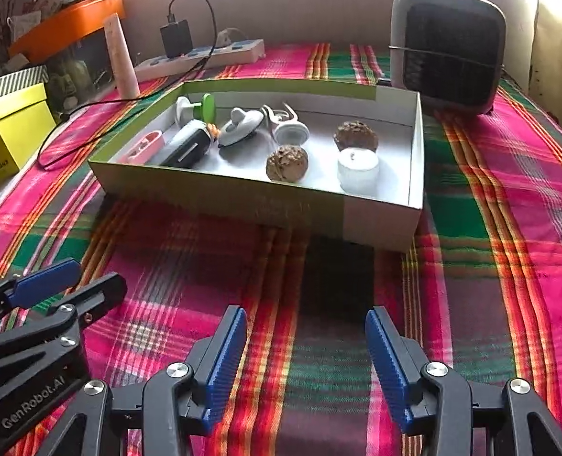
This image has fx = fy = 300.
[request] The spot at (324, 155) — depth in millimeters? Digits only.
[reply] 216
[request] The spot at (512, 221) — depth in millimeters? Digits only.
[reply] 156
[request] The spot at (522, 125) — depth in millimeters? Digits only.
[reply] 247
